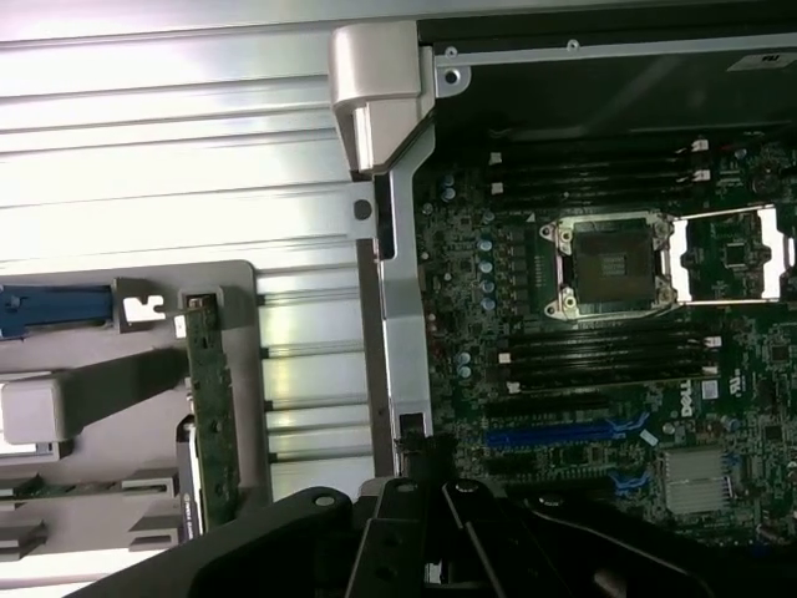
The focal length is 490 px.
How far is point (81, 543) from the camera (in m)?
0.363
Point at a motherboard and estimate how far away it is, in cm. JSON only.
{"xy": [607, 279], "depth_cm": 34.9}
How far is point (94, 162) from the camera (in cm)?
36.1
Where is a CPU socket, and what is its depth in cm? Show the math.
Pixel: (613, 256)
Edges: (555, 269), (668, 262)
Apparent size = sqrt((668 - 555)^2 + (269 - 262)^2) = 113 px
Actual size ≈ 8.2 cm
Distance from the camera = focal length * actual size / apparent size = 490 * 8.2 / 113 = 35.6 cm
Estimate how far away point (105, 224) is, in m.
0.363
